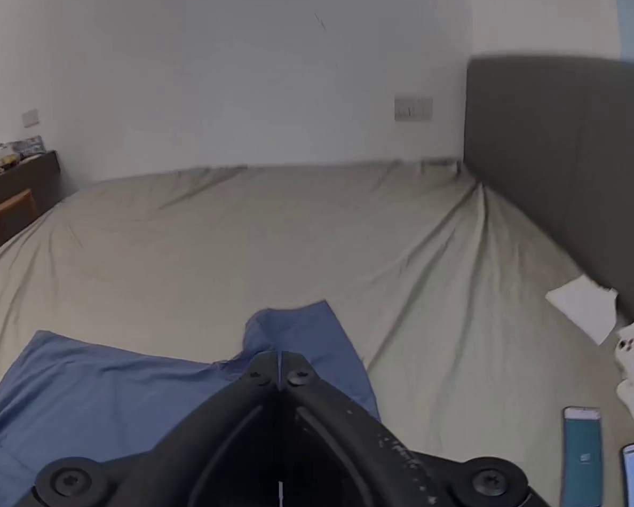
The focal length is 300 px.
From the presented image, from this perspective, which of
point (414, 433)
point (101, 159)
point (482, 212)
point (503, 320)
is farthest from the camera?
point (101, 159)

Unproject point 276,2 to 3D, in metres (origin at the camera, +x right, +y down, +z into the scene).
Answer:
(-0.142, -1.036, 0.961)

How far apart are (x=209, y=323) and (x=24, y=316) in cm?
50.5

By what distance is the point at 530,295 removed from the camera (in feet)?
1.743

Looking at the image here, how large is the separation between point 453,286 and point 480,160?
770 millimetres

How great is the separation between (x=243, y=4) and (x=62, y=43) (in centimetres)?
107.6

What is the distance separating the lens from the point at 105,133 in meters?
1.255

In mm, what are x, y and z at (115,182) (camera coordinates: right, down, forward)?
(-1058, -359, 1322)

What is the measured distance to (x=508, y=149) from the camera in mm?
864

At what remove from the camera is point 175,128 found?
1257 mm

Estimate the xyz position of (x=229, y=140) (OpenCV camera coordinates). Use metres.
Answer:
(-0.402, -0.523, 1.291)

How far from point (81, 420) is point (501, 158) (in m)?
1.308

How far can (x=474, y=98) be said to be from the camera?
1.042 meters

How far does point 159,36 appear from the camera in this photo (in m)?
1.011

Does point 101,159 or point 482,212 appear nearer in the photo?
point 482,212

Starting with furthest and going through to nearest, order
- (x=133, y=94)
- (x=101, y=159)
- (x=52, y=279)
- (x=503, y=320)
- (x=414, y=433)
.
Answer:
(x=101, y=159) → (x=133, y=94) → (x=52, y=279) → (x=503, y=320) → (x=414, y=433)

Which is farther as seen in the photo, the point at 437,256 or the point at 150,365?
the point at 437,256

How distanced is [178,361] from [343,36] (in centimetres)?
127.8

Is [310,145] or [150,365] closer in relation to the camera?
[150,365]

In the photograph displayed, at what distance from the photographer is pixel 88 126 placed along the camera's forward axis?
1229 millimetres

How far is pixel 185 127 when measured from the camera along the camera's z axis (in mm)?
1257

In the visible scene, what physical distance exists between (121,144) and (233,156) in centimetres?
64.2

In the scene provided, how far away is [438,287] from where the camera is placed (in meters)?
0.581
